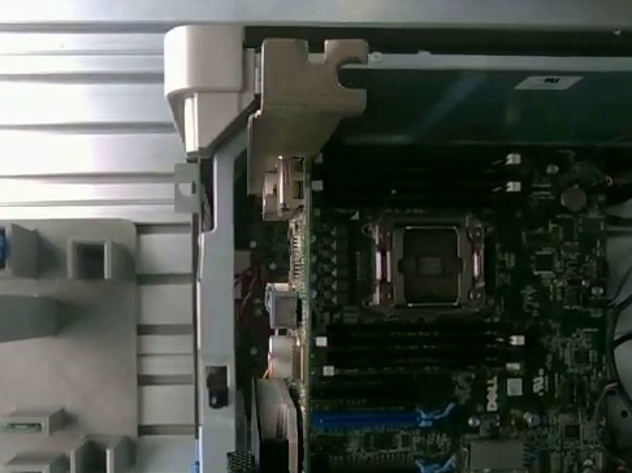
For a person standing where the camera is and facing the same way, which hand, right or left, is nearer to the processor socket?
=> Right.
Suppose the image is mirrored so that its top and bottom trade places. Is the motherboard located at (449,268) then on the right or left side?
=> Right.
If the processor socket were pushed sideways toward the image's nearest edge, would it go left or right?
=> Right.
